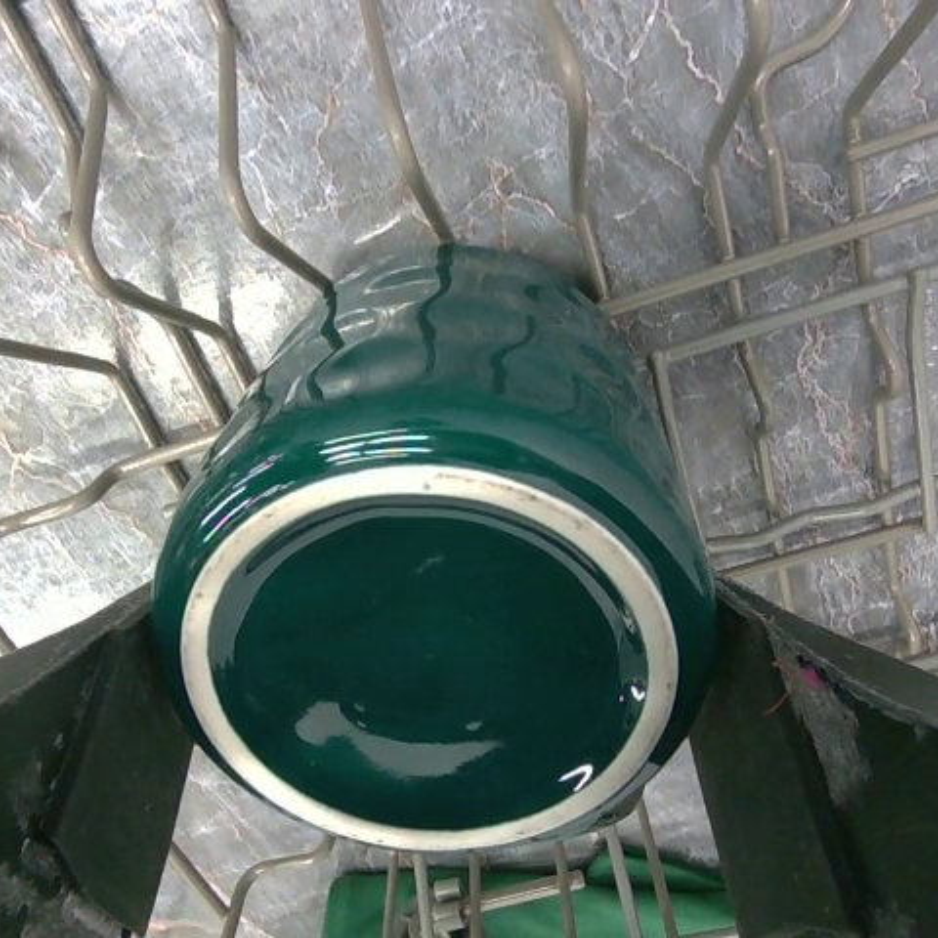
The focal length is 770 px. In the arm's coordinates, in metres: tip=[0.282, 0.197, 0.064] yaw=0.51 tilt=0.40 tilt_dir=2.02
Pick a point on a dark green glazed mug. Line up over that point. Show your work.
Dark green glazed mug: at (434, 591)
Spot straight below the gripper: (440, 577)
Offset right in the image ≈ -0.001 m
Offset up in the image ≈ 0.020 m
Image right, in the arm's axes = (cos(yaw), sin(yaw)) = (cos(0.51), sin(0.51)) = (0.873, 0.488)
Image up, in the arm's axes = (-sin(yaw), cos(yaw)) = (-0.488, 0.873)
Move = offset right × image right + offset up × image up = -0.001 × (0.873, 0.488) + 0.020 × (-0.488, 0.873) = (-0.011, 0.017) m
New position = tip + move = (0.282, 0.197) + (-0.011, 0.017) = (0.271, 0.214) m
Distance to move = √((-0.011)² + 0.017²) = 0.02025 m
Lined up to begin with (within 0.02 m)? 0.02025 ≥ 0.02, so no
